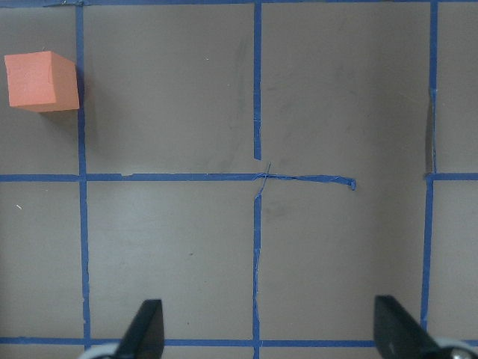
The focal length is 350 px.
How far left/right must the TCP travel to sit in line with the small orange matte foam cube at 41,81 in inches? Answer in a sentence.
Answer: I'd say 10.1 inches left.
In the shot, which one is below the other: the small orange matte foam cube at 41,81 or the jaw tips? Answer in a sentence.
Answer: In the shot, the jaw tips are below the small orange matte foam cube at 41,81.
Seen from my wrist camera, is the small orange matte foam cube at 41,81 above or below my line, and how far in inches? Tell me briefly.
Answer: A correction of 5.9 inches up.
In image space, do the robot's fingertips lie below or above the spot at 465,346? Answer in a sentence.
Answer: The robot's fingertips appear above the spot at 465,346 in the picture.
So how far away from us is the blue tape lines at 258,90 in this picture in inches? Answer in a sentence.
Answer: It's roughly 18.6 inches from the lens.
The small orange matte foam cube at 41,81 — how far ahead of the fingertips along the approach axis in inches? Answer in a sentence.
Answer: The small orange matte foam cube at 41,81 is 10.7 inches ahead.
